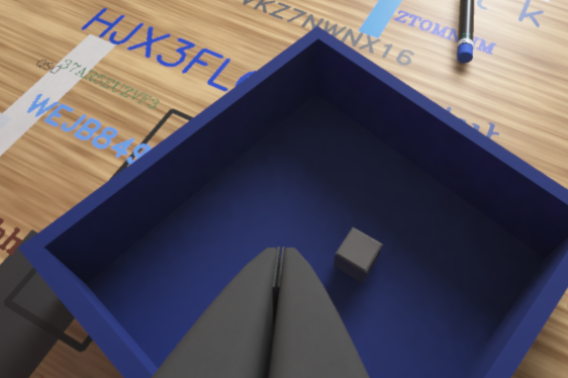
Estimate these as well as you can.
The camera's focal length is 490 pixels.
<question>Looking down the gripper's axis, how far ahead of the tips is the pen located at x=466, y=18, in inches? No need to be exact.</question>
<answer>8 in ahead.</answer>
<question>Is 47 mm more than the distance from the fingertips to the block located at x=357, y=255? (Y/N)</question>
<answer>N.</answer>
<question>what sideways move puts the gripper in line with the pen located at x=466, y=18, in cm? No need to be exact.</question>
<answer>Just about 12 cm right.</answer>
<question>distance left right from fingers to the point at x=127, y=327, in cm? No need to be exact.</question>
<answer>Approximately 7 cm left.</answer>
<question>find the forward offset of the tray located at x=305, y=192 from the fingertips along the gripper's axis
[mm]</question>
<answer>The tray located at x=305, y=192: 102 mm.</answer>
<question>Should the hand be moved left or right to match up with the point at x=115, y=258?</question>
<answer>Confirmed: left.</answer>
